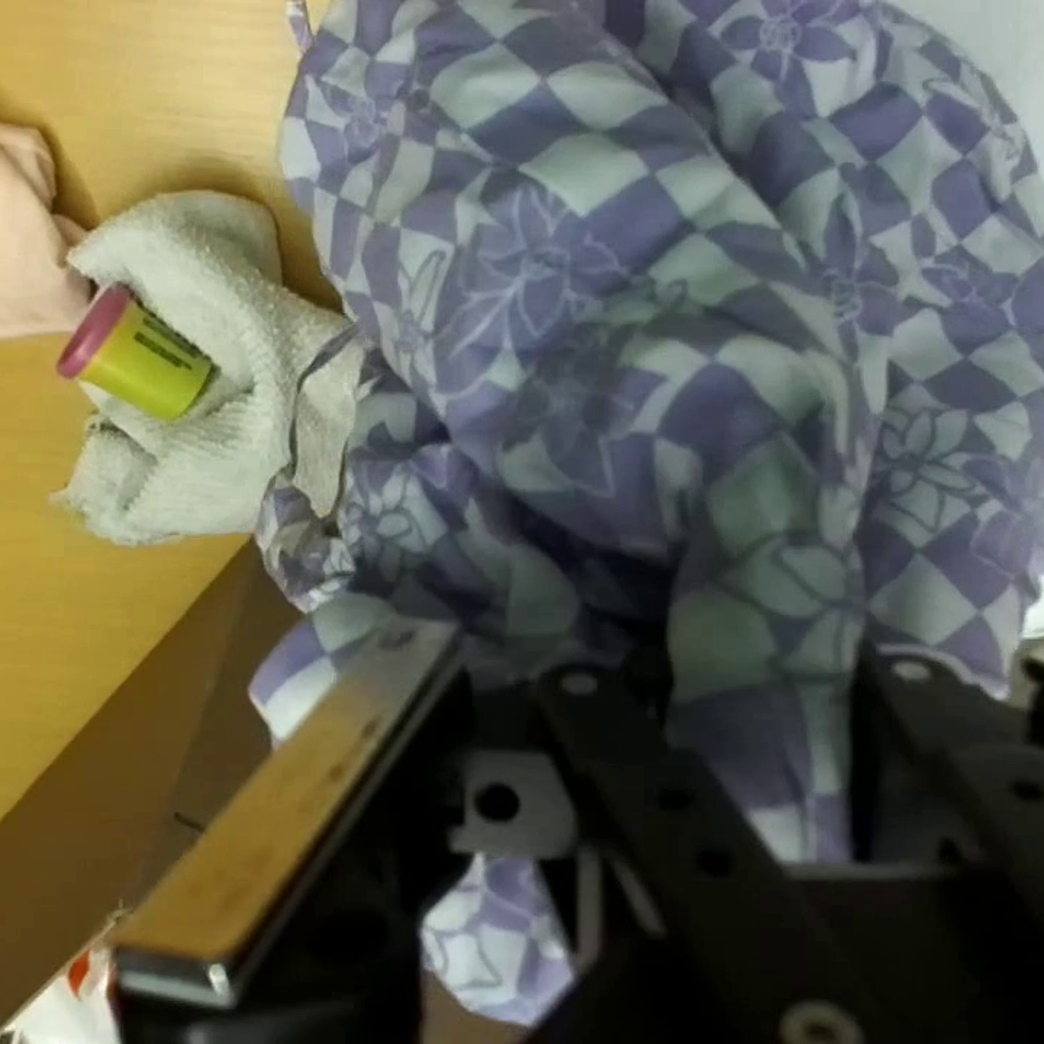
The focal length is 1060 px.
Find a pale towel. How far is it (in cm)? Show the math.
Location: (171, 476)
Edges: (203, 534), (220, 194)
Apparent size = sqrt((220 - 203)**2 + (534 - 194)**2) = 340 px
Real size ~ 15.9 cm
Depth = focal length * real size / apparent size = 1060 * 15.9 / 340 = 49.6 cm
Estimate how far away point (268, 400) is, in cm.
47.3
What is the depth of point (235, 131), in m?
0.491
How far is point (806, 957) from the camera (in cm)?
7.6
